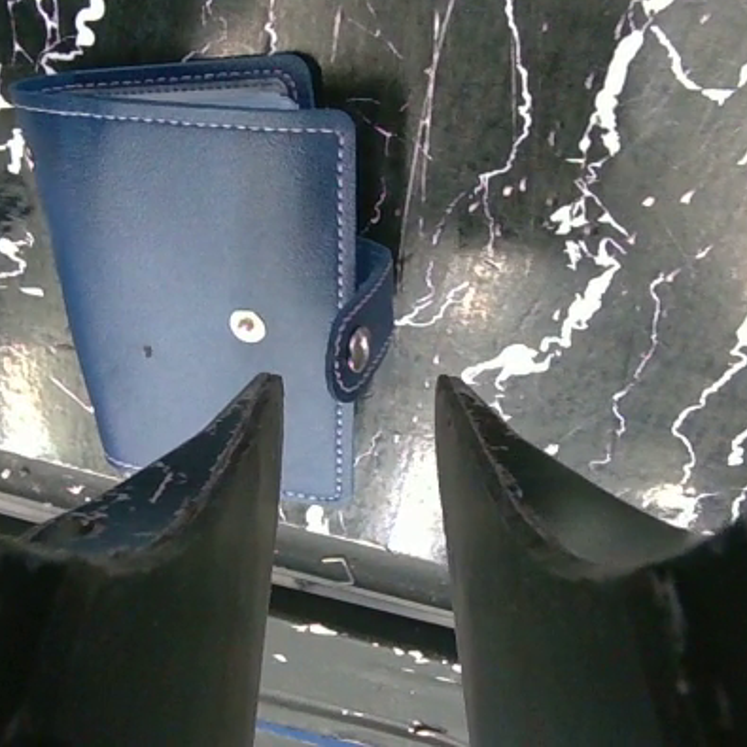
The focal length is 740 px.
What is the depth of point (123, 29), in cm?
17.0
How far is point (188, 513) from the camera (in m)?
0.081
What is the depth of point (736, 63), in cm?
15.2
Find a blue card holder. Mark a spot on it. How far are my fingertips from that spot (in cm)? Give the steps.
Where the fingertips would meet: pixel (361, 398), depth ≈ 14.9 cm
Blue card holder: pixel (197, 178), depth ≈ 16.1 cm
Forward = object depth − fingertip depth = 16.1 − 14.9 = 1.2 cm
Right of the fingertips ≈ -3.6 cm
Down from the fingertips ≈ -4.6 cm
Distance = √(forward² + right² + down²) = √(1.2² + (-3.6)² + (-4.6)²) = 6.0 cm
